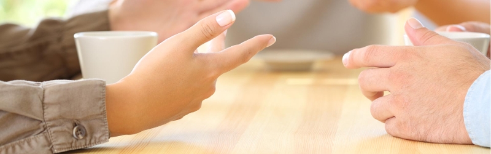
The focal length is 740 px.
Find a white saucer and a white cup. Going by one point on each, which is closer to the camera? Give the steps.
White saucer: pixel (293, 59), depth ≈ 116.0 cm
White cup: pixel (112, 52), depth ≈ 88.0 cm
Comparison: 88.0 < 116.0
Closer to the camera: white cup
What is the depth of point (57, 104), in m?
0.682
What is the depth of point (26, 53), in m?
1.088
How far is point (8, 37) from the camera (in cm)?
108.3
